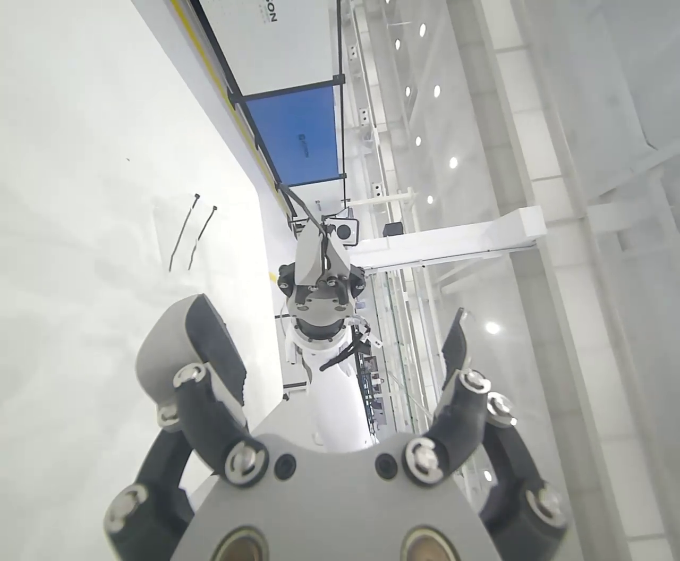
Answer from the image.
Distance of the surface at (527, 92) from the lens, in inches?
About 103.1 inches

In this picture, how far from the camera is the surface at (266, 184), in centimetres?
About 286.2 centimetres

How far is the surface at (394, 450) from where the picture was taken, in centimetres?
About 6.4 centimetres

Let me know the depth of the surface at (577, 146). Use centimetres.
About 232.0 centimetres

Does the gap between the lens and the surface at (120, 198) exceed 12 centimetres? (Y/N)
Y

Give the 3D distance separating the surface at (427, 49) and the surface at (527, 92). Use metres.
About 2.344 metres

